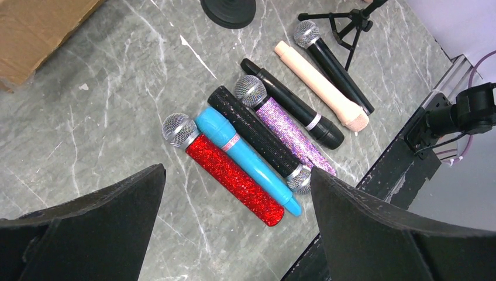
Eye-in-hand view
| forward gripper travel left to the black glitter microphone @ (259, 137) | 19.0 cm. |
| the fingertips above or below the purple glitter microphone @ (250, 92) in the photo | Below. |
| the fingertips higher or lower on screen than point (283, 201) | Higher. |
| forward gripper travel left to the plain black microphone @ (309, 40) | 38.8 cm. |
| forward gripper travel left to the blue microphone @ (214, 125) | 18.5 cm. |
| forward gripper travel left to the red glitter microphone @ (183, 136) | 15.7 cm. |
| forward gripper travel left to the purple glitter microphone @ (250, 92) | 24.8 cm. |
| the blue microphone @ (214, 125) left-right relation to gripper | Left. |
